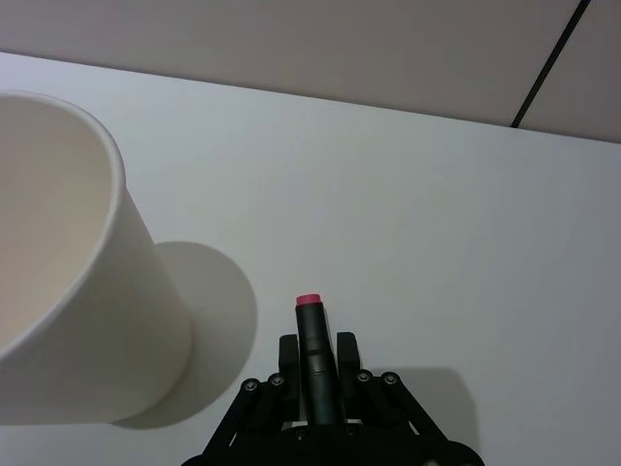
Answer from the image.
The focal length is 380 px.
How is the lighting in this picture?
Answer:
The lighting is rather dim and soft, with visible shadows on the white surface.
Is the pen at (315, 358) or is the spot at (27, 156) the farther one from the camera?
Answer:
The pen at (315, 358) is farther.
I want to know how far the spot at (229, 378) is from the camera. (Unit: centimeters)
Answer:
The depth is 17.5 cm.
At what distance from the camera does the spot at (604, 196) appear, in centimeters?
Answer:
It's about 22.0 cm away.
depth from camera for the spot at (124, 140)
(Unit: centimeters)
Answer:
I'd say 24.7 cm.
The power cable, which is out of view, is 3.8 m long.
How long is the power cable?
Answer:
The power cable is 3.8 m long.
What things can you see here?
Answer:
White cup-like container, black gripper, dark pen-like stick, white surface
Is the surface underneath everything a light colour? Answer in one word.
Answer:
Yes
